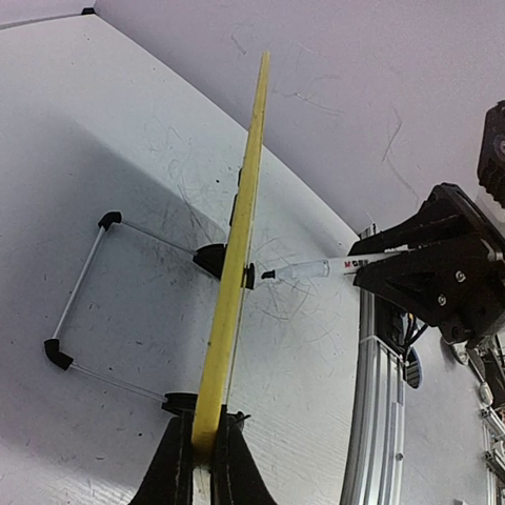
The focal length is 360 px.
What is the remaining forward travel for the fingers to reach the rail at (378, 400)? I need it in inches. Roughly 8.8 in.
Test item: indicate whether the rail at (378, 400) is located left or right of the gripper. Right.
